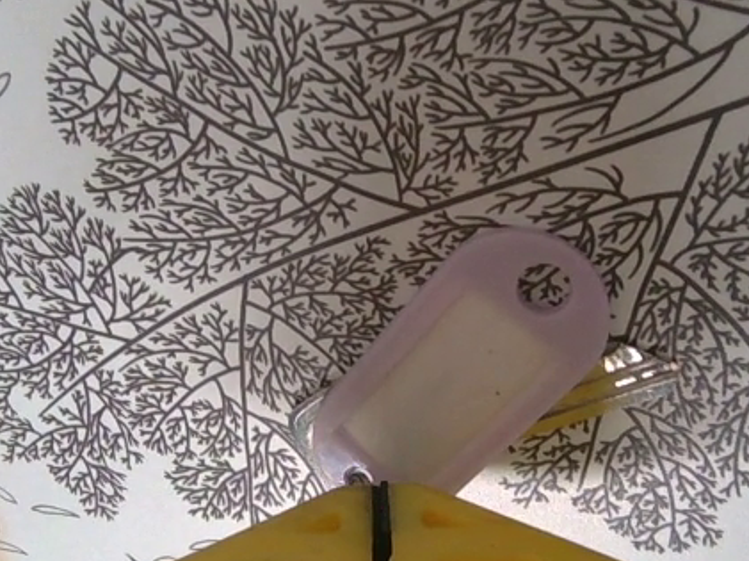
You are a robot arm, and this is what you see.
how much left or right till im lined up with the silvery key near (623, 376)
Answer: right by 1.2 in
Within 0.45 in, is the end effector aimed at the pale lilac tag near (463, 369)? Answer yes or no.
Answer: no
